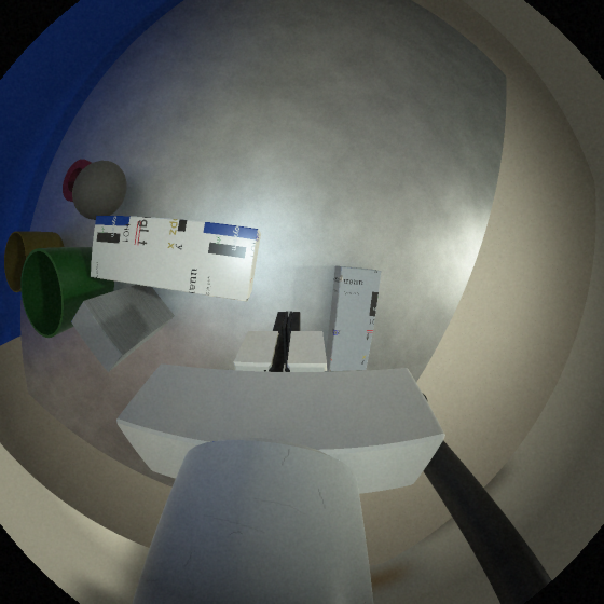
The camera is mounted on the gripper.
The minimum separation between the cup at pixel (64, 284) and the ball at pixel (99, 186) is 35mm.
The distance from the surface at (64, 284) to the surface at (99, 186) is 98mm.
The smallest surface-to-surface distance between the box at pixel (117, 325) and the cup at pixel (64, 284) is 34mm.
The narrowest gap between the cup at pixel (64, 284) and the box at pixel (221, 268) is 8mm.
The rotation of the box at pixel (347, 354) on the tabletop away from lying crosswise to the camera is 86°.
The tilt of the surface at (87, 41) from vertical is 0°.
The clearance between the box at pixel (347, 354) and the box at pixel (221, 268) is 84mm.
